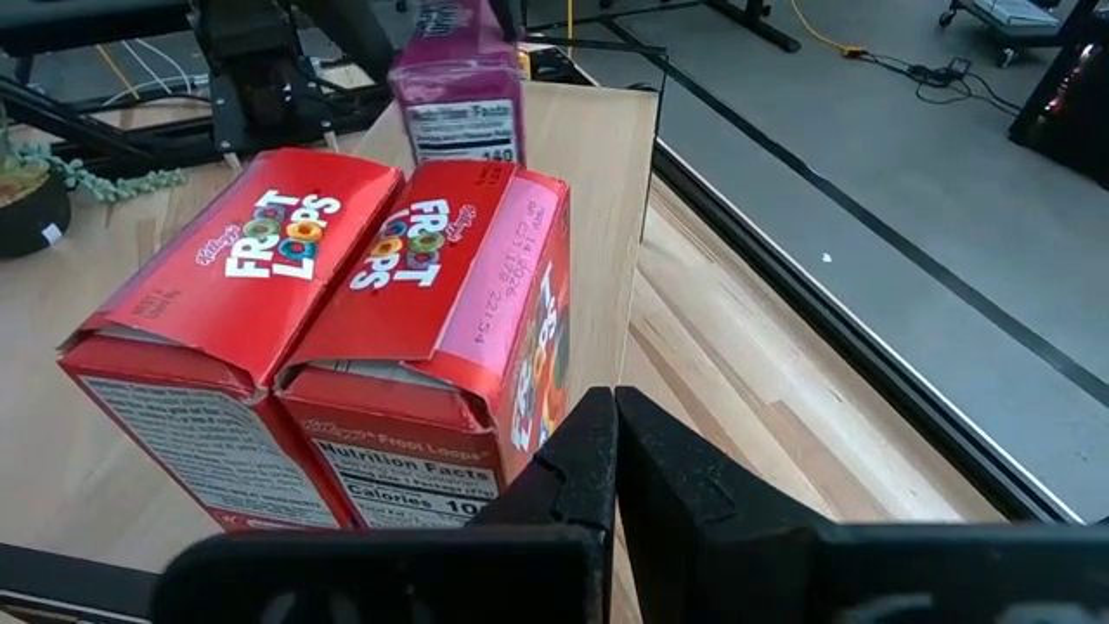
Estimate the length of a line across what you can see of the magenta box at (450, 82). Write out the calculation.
Actual size ≈ 4.4 cm
Opposite edges: (390, 82), (520, 82)
Size in the image = 520 − 390 = 130 px
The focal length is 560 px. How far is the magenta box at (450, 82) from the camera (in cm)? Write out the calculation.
Distance from the camera = focal length × actual size / size in the image = 560 × 4.4 / 130 = 19.0 cm
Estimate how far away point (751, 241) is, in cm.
52.0
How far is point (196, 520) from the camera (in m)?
0.203
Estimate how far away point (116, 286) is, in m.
0.490
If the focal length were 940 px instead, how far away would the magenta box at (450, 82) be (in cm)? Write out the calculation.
Distance from the camera = focal length × actual size / size in the image = 940 × 4.4 / 130 = 31.8 cm
